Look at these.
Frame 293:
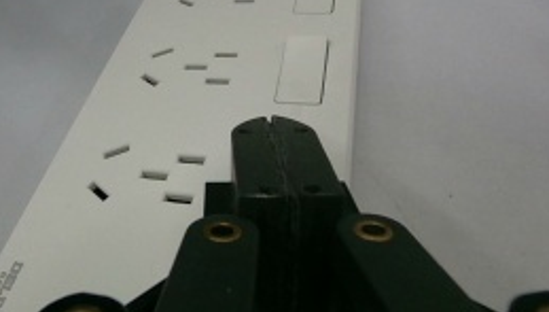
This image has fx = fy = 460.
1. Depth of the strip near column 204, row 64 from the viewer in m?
Around 0.151m
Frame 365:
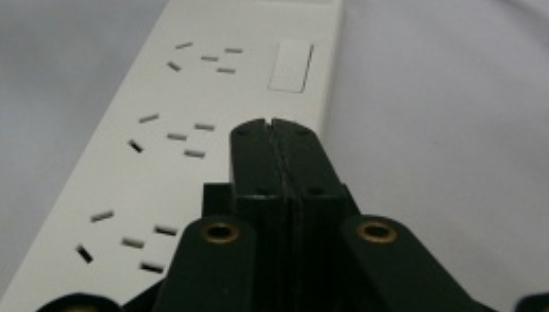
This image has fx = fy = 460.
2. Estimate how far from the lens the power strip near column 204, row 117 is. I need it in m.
Around 0.175m
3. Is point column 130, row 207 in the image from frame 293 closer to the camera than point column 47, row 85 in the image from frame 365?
Yes
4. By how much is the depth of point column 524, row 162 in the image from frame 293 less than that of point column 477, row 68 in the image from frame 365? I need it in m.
0.073m
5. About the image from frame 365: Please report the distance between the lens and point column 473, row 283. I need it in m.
Around 0.158m
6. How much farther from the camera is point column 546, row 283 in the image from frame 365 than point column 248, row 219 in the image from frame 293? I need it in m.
0.079m
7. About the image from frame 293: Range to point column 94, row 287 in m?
Around 0.097m
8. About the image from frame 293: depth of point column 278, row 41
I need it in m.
Around 0.154m
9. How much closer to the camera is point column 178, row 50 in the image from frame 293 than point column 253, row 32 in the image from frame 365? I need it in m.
0.047m
